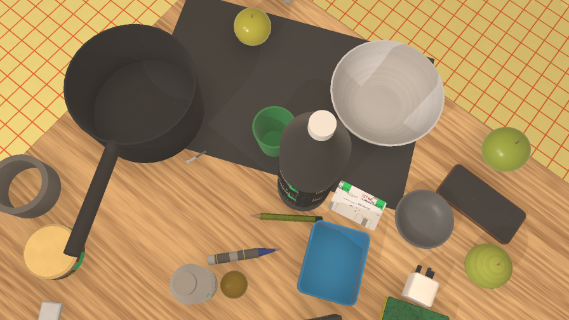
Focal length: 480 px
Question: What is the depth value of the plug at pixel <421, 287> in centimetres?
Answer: Looks like 72.7 cm.

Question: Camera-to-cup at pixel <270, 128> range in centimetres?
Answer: The camera is 81.9 cm from the cup at pixel <270, 128>.

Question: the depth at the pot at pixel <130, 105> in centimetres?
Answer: I'd estimate 83.4 cm.

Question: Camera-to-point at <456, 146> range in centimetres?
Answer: It's roughly 83.6 cm from the lens.

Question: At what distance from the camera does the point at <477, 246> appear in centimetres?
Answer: Roughly 75.0 cm.

